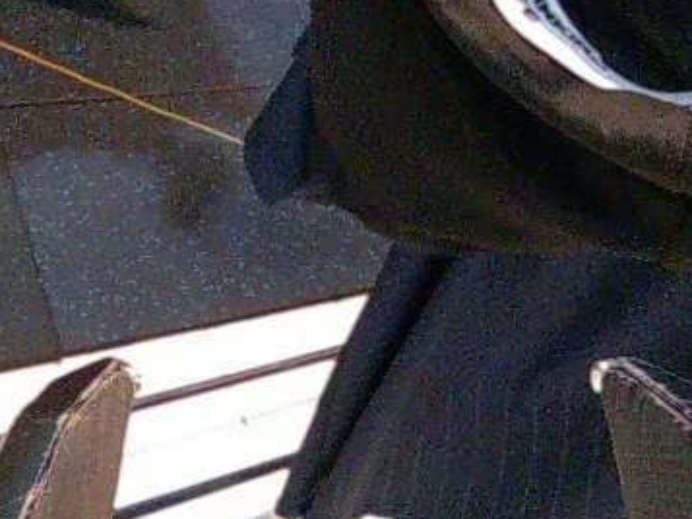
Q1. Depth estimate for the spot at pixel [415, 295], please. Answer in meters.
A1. 0.506

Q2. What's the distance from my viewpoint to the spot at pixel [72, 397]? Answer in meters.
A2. 0.090

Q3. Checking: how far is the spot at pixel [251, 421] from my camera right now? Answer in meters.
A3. 0.956

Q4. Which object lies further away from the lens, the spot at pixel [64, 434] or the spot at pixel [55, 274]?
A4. spot at pixel [55, 274]

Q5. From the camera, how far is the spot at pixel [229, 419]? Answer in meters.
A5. 0.953

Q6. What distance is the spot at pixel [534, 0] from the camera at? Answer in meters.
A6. 0.269

